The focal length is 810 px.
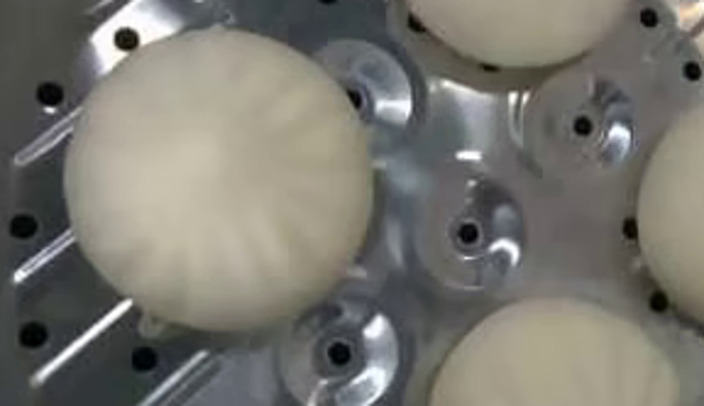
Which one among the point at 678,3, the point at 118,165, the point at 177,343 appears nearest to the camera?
the point at 118,165

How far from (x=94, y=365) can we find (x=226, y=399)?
0.03m

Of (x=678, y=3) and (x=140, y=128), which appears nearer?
(x=140, y=128)

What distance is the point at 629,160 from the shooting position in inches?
9.62

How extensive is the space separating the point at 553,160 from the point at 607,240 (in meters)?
0.03

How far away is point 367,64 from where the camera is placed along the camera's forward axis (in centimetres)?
24.7

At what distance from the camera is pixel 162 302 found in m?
0.20

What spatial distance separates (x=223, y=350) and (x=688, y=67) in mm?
170

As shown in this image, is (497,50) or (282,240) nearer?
(282,240)

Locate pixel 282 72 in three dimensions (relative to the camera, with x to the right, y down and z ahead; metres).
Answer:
(-0.016, -0.031, 0.207)

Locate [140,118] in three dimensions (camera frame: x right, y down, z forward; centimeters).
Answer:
(-4.6, -1.8, 19.7)

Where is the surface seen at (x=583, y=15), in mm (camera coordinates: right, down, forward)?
(66, -54, 226)

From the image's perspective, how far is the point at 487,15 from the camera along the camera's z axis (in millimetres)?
224

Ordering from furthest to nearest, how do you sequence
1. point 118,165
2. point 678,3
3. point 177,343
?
1. point 678,3
2. point 177,343
3. point 118,165

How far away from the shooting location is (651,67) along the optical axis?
0.822 ft

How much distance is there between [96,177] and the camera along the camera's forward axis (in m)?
0.20

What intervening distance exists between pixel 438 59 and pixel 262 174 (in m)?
0.08

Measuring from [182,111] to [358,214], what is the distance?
47 mm

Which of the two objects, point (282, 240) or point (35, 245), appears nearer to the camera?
point (282, 240)

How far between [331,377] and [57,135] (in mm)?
98

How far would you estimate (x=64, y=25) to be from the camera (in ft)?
0.80

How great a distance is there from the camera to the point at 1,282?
22.7cm

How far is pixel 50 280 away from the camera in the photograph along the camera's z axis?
23.0 centimetres
